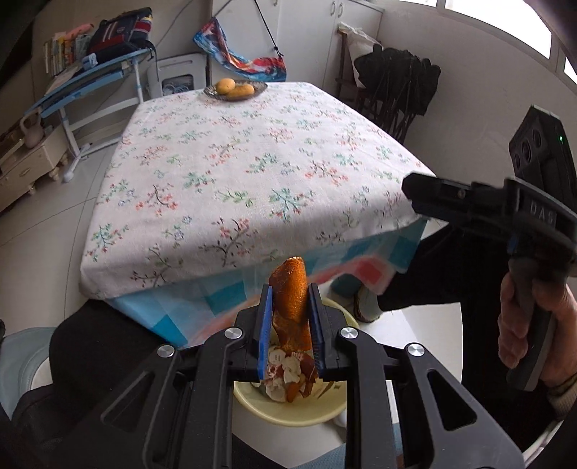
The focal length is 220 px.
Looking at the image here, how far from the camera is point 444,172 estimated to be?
1.085 meters

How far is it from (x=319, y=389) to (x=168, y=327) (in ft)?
1.090

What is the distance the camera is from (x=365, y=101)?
1.252 meters

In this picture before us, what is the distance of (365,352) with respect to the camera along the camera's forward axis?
65mm

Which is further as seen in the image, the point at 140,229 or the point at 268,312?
the point at 140,229

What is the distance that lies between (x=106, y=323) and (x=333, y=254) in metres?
0.315

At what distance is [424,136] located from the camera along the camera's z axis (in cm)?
113.4

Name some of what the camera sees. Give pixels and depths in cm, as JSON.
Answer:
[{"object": "orange peel", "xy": [291, 307], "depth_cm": 11.2}, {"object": "counter", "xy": [252, 162], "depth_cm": 26.9}]

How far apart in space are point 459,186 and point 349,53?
5.163ft

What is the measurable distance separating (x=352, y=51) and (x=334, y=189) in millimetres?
1466

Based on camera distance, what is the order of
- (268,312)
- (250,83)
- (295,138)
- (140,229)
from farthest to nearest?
(250,83) → (295,138) → (140,229) → (268,312)

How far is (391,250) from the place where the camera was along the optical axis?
0.371 meters

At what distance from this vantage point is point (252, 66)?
1.029 metres

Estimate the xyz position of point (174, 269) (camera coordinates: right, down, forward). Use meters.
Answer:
(-0.108, 0.034, 0.193)

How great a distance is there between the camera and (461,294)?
10.25 inches

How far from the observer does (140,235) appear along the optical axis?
18.0 centimetres

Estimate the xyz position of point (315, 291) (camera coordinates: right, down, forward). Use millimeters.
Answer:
(15, 30, 112)
